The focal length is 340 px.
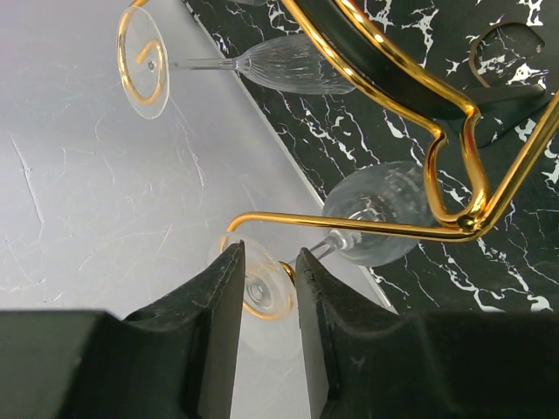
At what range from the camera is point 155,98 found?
0.666 ft

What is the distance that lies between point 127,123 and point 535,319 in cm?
46.9

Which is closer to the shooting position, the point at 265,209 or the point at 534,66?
the point at 534,66

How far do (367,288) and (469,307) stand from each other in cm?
13.4

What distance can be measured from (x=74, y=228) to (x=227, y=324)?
0.307m

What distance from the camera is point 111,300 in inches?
13.05

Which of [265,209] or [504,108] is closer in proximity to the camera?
[504,108]

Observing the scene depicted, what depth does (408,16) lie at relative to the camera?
0.339 metres

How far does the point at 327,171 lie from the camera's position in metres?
0.482

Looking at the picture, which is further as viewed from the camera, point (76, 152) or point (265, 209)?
point (265, 209)

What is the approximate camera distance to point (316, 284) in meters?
0.098

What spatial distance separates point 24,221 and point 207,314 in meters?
0.330

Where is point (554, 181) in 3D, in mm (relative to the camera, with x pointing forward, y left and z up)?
(312, -260, 28)

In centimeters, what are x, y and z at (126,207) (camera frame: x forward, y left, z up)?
(38.3, 16.5, 0.5)

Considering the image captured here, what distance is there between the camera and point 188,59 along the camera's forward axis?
0.555 meters

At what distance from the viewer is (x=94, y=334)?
0.035m

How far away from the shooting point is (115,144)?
0.412 meters

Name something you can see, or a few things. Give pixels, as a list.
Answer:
- clear wine glass (384, 196)
